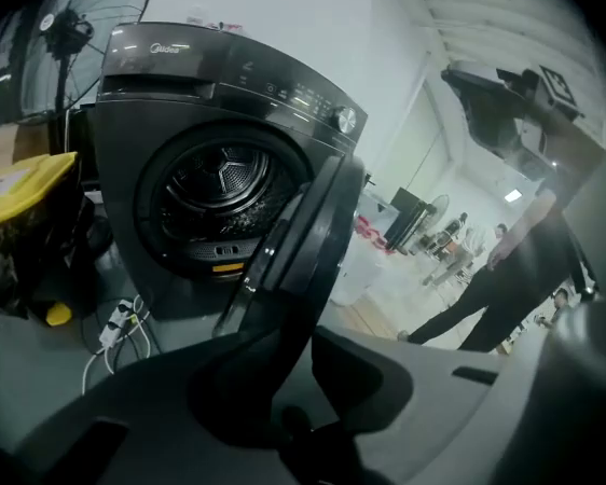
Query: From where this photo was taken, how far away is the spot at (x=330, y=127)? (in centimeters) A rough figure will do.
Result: 36 centimeters or so.
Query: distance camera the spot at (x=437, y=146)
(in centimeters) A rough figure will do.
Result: Estimated at 280 centimeters.
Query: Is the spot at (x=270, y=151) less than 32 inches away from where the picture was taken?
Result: Yes
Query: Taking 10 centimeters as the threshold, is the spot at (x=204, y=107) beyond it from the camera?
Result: Yes
